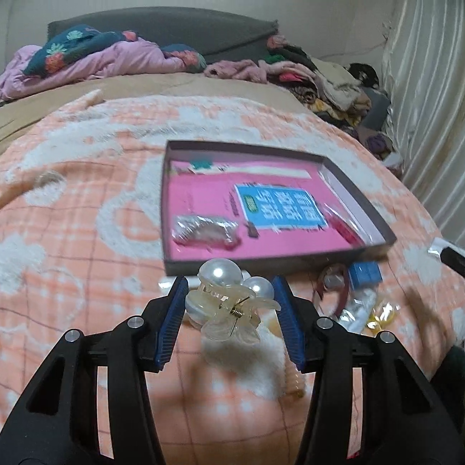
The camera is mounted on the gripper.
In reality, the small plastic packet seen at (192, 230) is 3.0 centimetres wide.
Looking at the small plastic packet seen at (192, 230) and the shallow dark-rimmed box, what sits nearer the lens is the small plastic packet.
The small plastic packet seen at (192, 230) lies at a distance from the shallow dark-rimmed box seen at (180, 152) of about 16.8 centimetres.
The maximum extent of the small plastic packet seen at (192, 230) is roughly 6.7 centimetres.
